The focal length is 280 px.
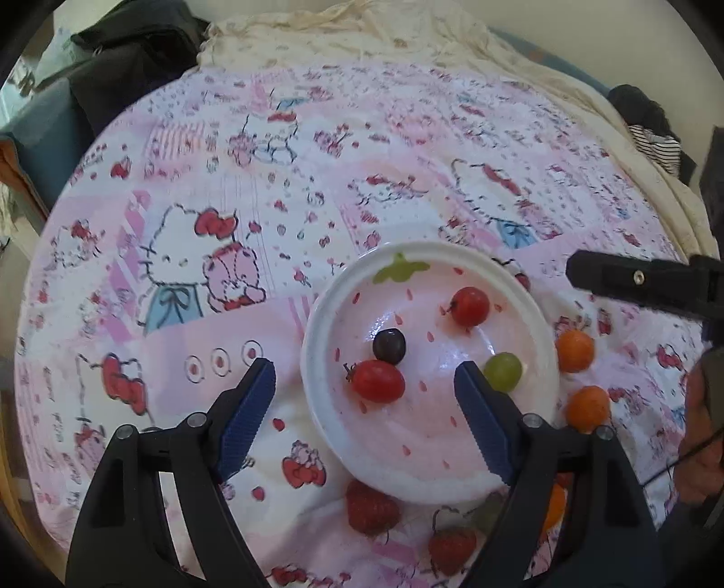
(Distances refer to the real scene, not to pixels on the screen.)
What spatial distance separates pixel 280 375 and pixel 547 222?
0.318 metres

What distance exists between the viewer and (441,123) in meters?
0.349

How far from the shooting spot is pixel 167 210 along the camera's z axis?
0.700 ft

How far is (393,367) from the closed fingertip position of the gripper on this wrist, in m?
0.048

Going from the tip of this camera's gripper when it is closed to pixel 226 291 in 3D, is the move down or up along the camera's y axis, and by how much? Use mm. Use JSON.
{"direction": "up", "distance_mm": 34}

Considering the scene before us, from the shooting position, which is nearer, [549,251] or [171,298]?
[171,298]

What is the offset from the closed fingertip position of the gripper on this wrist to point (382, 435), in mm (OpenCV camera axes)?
(12, 61, 37)

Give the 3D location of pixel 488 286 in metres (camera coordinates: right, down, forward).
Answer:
(0.109, -0.003, 0.227)

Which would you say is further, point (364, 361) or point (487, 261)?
point (487, 261)

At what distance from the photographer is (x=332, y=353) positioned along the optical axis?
0.182 metres

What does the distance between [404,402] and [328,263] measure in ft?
0.386

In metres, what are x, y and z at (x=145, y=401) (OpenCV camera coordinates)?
(-0.147, 0.075, 0.134)

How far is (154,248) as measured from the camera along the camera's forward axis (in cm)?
19.3

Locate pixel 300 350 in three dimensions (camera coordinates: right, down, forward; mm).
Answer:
(-41, 39, 176)

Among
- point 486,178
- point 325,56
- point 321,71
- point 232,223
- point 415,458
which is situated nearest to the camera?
point 415,458

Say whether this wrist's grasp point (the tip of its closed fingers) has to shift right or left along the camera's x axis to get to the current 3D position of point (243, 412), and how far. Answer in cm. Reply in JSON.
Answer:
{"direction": "left", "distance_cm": 4.0}

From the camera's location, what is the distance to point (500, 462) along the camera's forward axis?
0.062 m

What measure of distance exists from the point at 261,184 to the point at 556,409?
346mm

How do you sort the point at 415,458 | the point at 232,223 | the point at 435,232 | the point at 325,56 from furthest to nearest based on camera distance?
the point at 325,56
the point at 435,232
the point at 232,223
the point at 415,458

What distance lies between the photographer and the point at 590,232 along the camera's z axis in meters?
0.274

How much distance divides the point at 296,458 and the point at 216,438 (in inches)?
4.06

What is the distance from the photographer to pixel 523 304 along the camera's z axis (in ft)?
0.703

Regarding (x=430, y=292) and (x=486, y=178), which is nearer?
(x=430, y=292)

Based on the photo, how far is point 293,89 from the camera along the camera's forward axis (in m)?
0.387

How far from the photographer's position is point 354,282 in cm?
20.4

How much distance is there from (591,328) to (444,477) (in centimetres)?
21.1

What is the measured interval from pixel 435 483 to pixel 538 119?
0.727m
